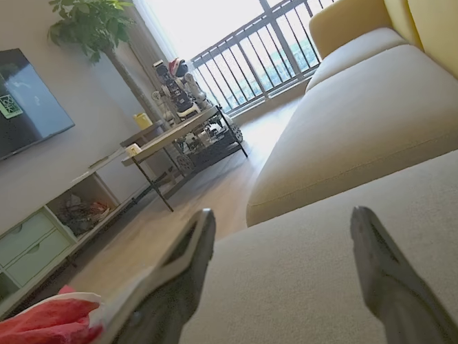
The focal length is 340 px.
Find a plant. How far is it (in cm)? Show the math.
Pixel: (95, 23)
Edge pixels: (53, 41), (119, 0)
Span in the image = √((119 − 53)² + (41 − 0)²) = 78 px
Physical span ≈ 72.3 cm
Distance = focal length × physical span / span in the image = 340 × 72.3 / 78 = 315.2 cm
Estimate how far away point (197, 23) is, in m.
4.07
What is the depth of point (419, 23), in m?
1.28
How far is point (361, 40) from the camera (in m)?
2.17
